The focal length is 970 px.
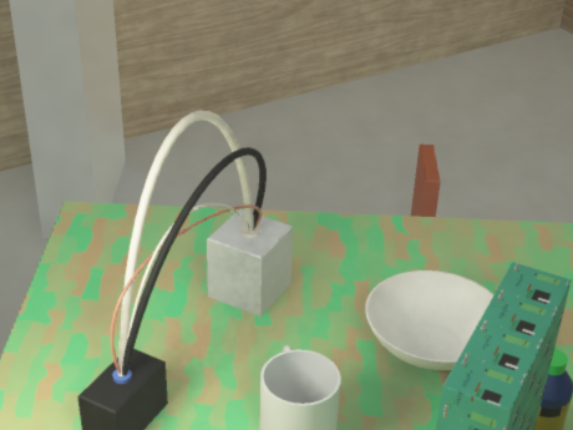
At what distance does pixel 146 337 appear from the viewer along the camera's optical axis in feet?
4.191

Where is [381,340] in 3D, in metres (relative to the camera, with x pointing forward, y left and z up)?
(1.214, -0.119, -0.158)

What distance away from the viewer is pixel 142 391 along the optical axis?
3.631ft

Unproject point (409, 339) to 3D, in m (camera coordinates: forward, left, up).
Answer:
(1.284, -0.162, -0.165)

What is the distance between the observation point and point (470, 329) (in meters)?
1.294

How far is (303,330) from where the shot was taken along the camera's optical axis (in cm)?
129.8

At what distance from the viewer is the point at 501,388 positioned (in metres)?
0.807

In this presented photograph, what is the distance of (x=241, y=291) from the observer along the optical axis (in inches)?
51.58

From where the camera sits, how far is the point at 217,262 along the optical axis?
4.282ft

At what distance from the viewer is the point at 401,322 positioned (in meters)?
1.308

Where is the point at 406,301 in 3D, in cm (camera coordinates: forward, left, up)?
(132.3, -16.3, -11.7)

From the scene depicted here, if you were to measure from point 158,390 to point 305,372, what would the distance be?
0.577 ft

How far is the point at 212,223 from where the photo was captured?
1.500 meters
